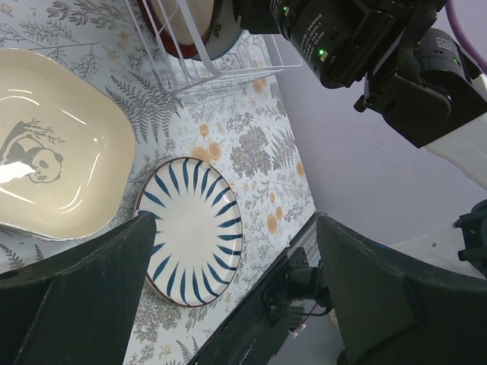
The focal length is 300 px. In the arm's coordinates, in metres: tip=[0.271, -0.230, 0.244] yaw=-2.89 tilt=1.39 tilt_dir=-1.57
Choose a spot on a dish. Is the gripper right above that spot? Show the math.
Dish: pixel (65, 133)
Going straight down, the gripper lands at: (42, 257)
Offset right in the image: about -0.018 m (measured parallel to the ground, though from here the point appears right of the landing spot)
Offset up in the image: about 0.114 m
Image right, in the arm's axes = (cos(yaw), sin(yaw)) = (cos(-2.89), sin(-2.89)) = (-0.969, -0.249)
Image up, in the arm's axes = (-sin(yaw), cos(yaw)) = (0.249, -0.969)
Move = offset right * image right + offset up * image up = -0.018 * (-0.969, -0.249) + 0.114 * (0.249, -0.969) = (0.046, -0.106) m
Target = tip + move = (0.271, -0.230) + (0.046, -0.106) = (0.317, -0.336) m
Length of the move = sqrt(0.046^2 + (-0.106)^2) = 0.116 m
Lined up (within 0.02 m)? 0.116 >= 0.02, so no
